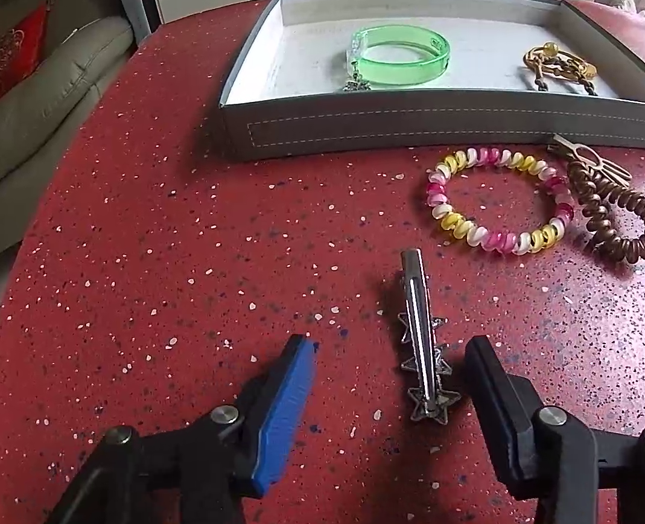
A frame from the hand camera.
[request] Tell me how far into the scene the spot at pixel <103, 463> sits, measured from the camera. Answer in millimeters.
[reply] 64
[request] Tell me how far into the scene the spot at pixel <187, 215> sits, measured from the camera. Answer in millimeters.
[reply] 182
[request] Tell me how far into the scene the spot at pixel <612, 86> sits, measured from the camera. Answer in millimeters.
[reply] 204
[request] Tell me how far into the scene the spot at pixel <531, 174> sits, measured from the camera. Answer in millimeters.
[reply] 162
